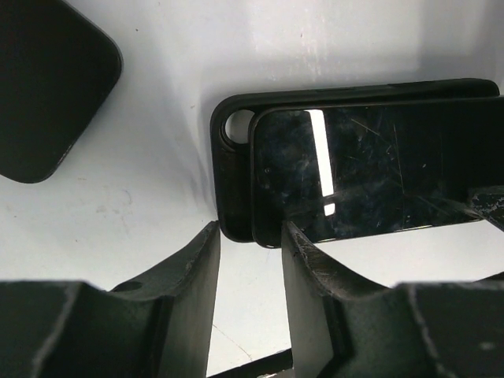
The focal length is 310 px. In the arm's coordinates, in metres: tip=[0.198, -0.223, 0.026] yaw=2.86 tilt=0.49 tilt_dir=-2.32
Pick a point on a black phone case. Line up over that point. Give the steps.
Black phone case: pixel (234, 184)
Going straight down, the gripper lands at: (249, 223)
Gap right in the image ≈ -0.005 m
Gap up in the image ≈ 0.016 m
Image right, in the arm's axes = (cos(yaw), sin(yaw)) = (cos(2.86), sin(2.86)) = (-0.961, 0.278)
Image up, in the arm's axes = (-sin(yaw), cos(yaw)) = (-0.278, -0.961)
Move = gap right × image right + gap up × image up = -0.005 × (-0.961, 0.278) + 0.016 × (-0.278, -0.961) = (0.000, -0.017) m
New position = tip + move = (0.198, -0.223) + (0.000, -0.017) = (0.198, -0.240) m
Length of the move = √(0.000² + (-0.017)²) = 0.017 m
Lined up already (within 0.02 m)? 0.017 < 0.02, so yes
